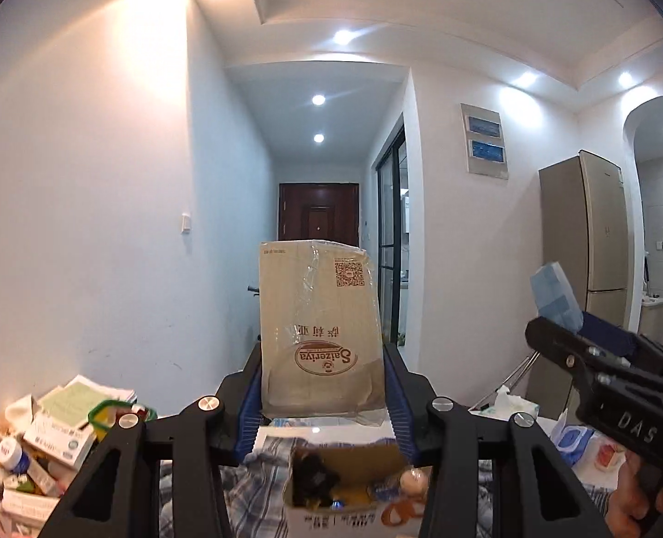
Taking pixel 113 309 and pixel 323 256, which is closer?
pixel 323 256

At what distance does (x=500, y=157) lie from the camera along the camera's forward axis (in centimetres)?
152.7

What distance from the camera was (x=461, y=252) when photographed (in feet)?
5.104

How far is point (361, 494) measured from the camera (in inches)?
13.34

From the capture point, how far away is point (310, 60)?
1.492 meters

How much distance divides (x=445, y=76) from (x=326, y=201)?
285.2 cm

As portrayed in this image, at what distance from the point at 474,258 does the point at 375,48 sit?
4.943 feet

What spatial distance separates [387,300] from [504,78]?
2.347m

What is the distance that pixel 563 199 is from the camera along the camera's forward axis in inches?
51.89

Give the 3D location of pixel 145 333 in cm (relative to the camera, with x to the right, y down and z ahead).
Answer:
(-71.4, 24.6, 90.1)

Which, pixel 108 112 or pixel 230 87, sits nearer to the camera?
pixel 108 112

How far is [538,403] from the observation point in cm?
142.7

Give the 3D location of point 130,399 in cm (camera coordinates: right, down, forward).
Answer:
(-48.1, 31.1, 49.8)

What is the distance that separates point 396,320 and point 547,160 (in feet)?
6.446

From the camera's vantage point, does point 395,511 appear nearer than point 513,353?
Yes

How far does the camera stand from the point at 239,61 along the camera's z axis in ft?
4.799

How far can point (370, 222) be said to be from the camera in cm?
361.7

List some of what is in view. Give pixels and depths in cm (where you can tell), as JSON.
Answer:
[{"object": "dark wooden door", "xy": [319, 214], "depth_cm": 420.6}, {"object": "blue-and-white checked cloth", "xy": [257, 495], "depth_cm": 32.9}, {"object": "tall beige fridge", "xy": [598, 242]}, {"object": "open cardboard box", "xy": [349, 504]}, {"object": "flat brown pack", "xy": [319, 329], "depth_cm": 10.6}]
